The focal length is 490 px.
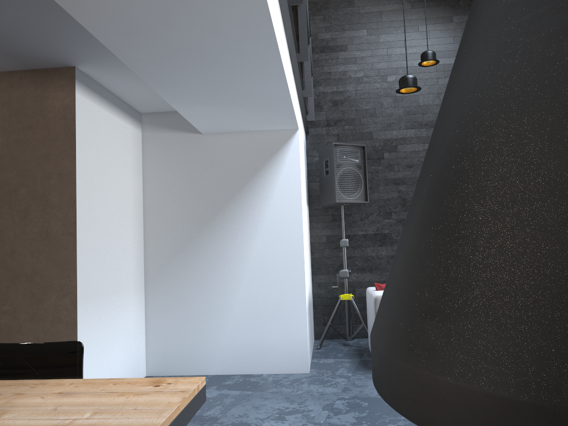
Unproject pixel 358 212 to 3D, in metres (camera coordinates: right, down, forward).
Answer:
(0.92, 0.01, 6.11)

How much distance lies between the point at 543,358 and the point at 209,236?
4152 millimetres

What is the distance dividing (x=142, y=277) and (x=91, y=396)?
328cm

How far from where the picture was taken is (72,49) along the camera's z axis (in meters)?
3.24

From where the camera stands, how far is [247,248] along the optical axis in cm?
457

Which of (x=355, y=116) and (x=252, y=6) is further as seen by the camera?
(x=355, y=116)

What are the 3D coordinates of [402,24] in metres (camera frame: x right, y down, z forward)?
(1.50, -2.37, 6.23)

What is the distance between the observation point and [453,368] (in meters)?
0.68

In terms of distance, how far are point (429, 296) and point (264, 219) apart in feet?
12.5

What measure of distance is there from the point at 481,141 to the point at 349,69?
18.8 feet

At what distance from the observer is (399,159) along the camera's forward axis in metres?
6.11

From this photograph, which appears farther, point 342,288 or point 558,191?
point 342,288

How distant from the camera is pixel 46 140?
3496 millimetres

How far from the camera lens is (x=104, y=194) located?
12.7 ft

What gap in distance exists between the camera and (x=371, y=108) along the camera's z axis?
6.18 meters

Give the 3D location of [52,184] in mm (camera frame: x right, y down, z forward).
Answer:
(-1633, -190, 3468)

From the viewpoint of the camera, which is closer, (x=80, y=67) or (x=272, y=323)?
(x=80, y=67)

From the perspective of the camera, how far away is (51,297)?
134 inches

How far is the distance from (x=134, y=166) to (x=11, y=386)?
316 centimetres

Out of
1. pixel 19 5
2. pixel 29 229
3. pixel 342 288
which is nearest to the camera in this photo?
pixel 19 5

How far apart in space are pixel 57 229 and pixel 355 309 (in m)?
3.31

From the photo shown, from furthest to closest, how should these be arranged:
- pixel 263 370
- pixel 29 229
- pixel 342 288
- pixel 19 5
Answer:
pixel 342 288 → pixel 263 370 → pixel 29 229 → pixel 19 5

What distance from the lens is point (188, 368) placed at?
4540 mm
